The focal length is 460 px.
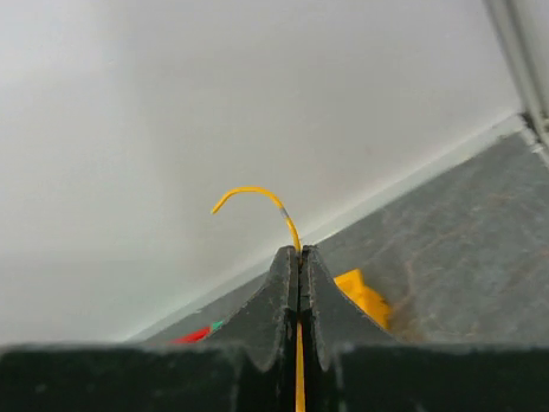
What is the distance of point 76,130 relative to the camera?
1.785 feet

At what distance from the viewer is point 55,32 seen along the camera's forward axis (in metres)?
0.455

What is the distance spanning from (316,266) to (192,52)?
418 millimetres

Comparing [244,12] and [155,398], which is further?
[244,12]

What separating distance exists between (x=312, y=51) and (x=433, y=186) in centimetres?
26.6

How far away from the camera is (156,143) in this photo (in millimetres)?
575

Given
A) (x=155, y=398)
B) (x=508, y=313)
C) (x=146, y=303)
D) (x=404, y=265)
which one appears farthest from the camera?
(x=146, y=303)

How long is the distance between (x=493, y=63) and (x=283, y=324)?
575 mm

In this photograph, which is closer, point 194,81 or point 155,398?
point 155,398

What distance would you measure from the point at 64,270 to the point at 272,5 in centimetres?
52.2

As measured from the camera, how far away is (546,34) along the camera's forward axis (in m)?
0.427

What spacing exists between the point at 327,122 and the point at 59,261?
0.454 meters

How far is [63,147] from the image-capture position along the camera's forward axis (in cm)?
56.1

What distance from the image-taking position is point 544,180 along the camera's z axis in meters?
0.545

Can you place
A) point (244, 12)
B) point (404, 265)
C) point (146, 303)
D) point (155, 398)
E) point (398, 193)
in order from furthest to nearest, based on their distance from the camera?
1. point (146, 303)
2. point (398, 193)
3. point (404, 265)
4. point (244, 12)
5. point (155, 398)

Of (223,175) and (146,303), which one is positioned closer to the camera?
(223,175)

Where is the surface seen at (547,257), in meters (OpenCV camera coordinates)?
(0.312, 0.059, 0.506)

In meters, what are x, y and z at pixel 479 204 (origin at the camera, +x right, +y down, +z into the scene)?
(0.267, -0.002, 0.584)

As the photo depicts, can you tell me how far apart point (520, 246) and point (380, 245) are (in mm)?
186

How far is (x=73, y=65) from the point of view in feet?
1.589

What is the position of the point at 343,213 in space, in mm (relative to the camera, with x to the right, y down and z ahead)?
(109, 12, 721)

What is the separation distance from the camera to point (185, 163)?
60.7 centimetres

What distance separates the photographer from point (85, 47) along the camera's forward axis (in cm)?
47.1
